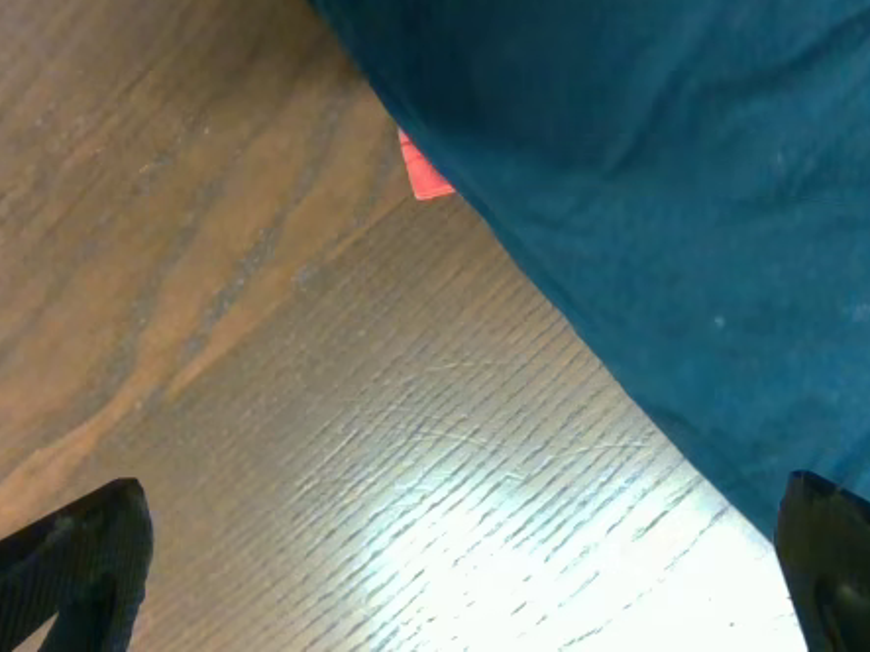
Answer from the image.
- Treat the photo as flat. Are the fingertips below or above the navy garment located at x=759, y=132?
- In the photo, the fingertips are below the navy garment located at x=759, y=132.
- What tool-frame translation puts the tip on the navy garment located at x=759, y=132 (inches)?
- 3.7 inches right, 1.4 inches up and 5.3 inches forward in the hand's frame.
